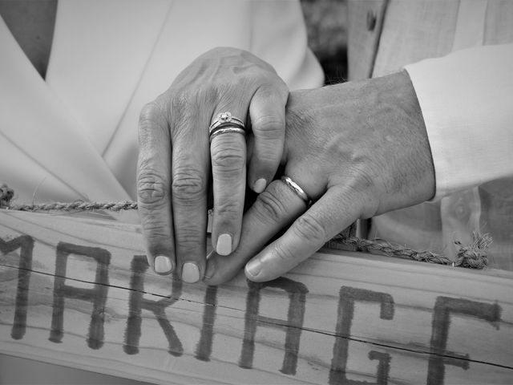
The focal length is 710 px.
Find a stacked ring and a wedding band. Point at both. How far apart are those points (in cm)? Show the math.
Stacked ring: at (226, 125), depth ≈ 38.6 cm
Wedding band: at (226, 131), depth ≈ 38.4 cm
Offset across the image ≈ 0.3 cm
Depth offset = 38.6 − 38.4 = 0.2 cm
Distance = √(offset across the image² + depth offset²) = √(0.3² + 0.2²) = 0.4 cm
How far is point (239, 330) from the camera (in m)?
0.406
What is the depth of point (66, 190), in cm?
48.8
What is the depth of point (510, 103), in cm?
39.8
